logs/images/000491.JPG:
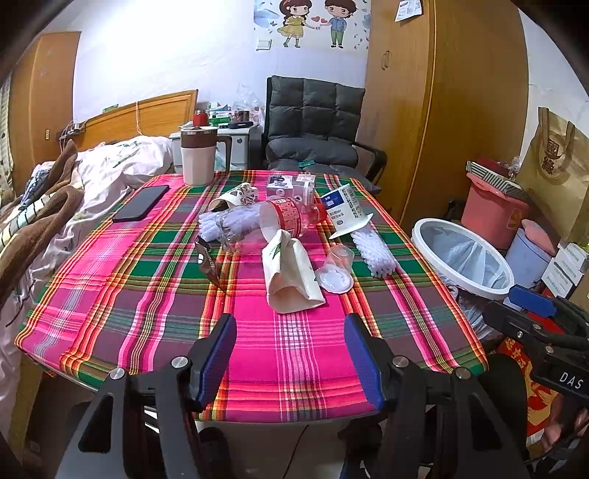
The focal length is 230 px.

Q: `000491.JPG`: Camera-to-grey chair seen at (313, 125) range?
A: approx. 87.1 centimetres
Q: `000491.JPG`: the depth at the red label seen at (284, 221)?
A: approx. 27.0 centimetres
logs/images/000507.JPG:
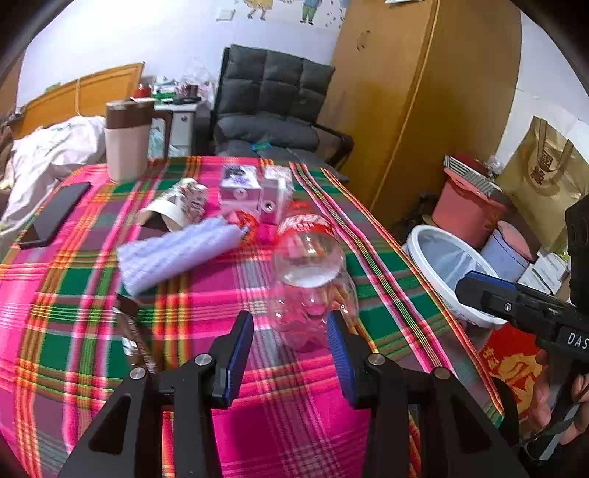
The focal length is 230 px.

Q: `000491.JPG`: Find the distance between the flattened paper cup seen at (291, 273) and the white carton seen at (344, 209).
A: approx. 12.9 centimetres
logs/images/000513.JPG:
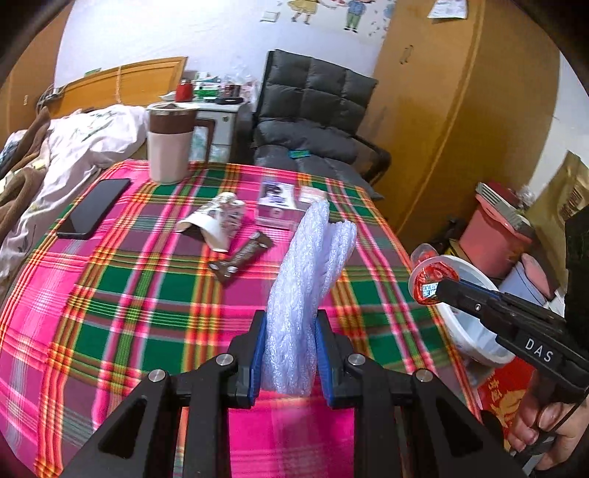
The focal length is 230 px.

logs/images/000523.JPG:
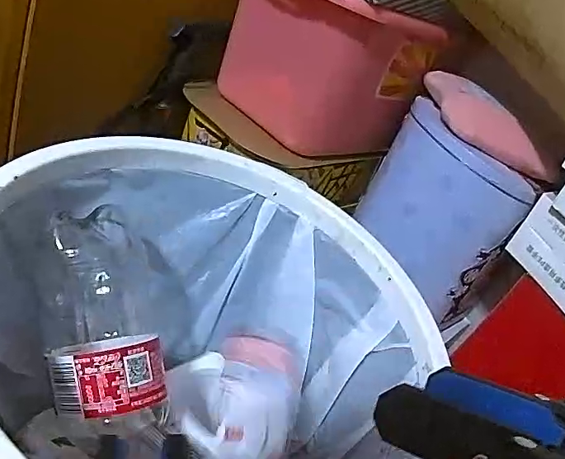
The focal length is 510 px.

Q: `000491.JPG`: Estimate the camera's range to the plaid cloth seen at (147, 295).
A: approx. 20.8 centimetres
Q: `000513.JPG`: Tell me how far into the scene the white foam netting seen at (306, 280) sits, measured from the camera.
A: approx. 10.5 centimetres
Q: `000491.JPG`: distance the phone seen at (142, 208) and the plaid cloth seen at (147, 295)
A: approx. 24.5 centimetres
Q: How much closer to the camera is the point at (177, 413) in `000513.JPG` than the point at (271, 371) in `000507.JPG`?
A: 7.7 centimetres
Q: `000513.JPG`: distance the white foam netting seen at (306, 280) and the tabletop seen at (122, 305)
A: approx. 18.0 centimetres
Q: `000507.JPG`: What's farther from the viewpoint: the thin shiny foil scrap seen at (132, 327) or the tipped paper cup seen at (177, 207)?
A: the tipped paper cup
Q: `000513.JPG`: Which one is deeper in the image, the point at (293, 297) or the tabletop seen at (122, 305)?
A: the tabletop seen at (122, 305)
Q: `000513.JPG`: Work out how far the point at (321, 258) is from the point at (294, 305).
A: approx. 3.2 centimetres
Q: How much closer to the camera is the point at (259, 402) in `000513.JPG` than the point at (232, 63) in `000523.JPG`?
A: 46.2 centimetres
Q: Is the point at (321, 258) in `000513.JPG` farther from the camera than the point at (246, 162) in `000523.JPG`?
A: no
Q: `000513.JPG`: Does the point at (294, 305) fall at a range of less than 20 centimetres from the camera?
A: yes
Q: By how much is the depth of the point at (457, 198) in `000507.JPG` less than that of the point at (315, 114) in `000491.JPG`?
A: 25.3 centimetres
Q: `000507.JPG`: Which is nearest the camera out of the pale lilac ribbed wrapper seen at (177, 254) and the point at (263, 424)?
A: the point at (263, 424)
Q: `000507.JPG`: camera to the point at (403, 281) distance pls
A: approx. 24.2 centimetres
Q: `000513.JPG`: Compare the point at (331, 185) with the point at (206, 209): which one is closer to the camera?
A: the point at (206, 209)
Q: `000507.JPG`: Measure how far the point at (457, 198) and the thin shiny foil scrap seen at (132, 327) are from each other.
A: approx. 81.8 centimetres
